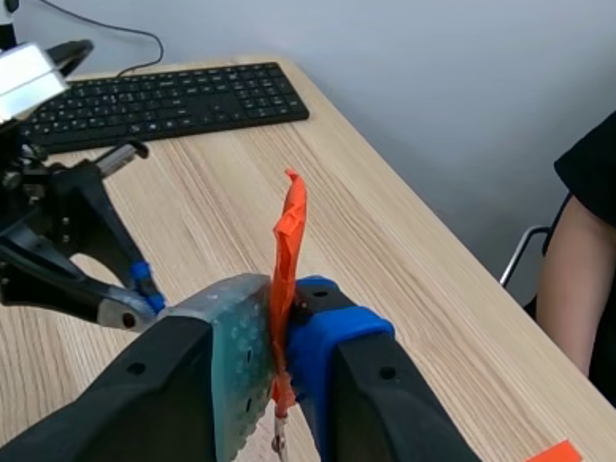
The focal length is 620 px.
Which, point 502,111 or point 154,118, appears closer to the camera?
point 154,118

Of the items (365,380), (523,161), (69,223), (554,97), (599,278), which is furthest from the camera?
(523,161)

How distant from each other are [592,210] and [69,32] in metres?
0.786

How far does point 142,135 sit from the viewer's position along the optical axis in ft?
2.369

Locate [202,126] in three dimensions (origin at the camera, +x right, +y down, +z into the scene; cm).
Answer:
(-12.3, -12.1, 74.9)

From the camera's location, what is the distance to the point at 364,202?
0.695 metres

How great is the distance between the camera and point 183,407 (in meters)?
0.092

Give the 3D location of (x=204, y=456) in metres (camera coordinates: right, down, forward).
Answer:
(-0.017, 0.038, 0.102)

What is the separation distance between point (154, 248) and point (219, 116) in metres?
0.226

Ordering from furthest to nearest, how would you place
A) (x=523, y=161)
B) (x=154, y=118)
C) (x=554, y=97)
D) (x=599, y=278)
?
(x=523, y=161) → (x=554, y=97) → (x=154, y=118) → (x=599, y=278)

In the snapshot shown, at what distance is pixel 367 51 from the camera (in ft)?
2.880

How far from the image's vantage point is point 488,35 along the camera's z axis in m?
0.824

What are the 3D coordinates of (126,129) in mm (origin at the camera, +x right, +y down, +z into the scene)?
(-203, -113, 719)

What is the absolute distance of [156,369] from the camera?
8.8 cm

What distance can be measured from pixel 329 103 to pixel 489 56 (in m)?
0.224

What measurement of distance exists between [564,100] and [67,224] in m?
0.718

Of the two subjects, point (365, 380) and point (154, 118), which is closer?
point (365, 380)

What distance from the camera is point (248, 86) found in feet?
2.677

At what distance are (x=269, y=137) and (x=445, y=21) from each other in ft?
0.934

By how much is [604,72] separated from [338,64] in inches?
13.99

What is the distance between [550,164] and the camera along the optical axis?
91.1cm

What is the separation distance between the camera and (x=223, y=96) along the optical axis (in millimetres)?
794

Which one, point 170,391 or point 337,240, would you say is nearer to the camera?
point 170,391
